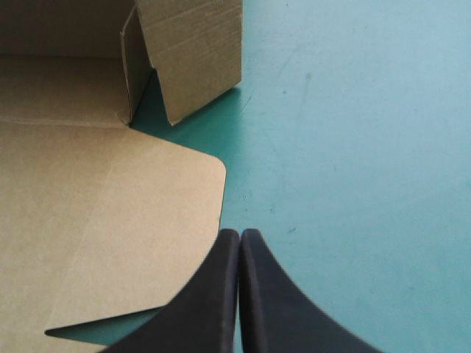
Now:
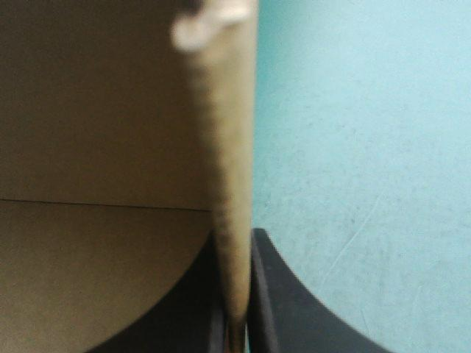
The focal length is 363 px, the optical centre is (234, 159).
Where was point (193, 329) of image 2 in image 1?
on the gripper
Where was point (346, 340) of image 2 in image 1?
on the gripper
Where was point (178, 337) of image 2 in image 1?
on the gripper
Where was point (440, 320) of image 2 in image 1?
[256, 71]
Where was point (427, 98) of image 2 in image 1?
out of view
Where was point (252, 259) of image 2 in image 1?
on the gripper
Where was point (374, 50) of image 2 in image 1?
out of view
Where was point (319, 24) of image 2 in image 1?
out of view
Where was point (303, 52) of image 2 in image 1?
out of view
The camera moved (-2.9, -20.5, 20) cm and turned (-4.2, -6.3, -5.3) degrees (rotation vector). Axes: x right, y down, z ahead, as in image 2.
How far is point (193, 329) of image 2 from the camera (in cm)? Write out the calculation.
Same point in image 1: it moves with the camera, so can't triangulate
Depth ≈ 6.6 cm
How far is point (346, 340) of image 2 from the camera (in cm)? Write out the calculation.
Same point in image 1: it moves with the camera, so can't triangulate
Depth ≈ 6.3 cm
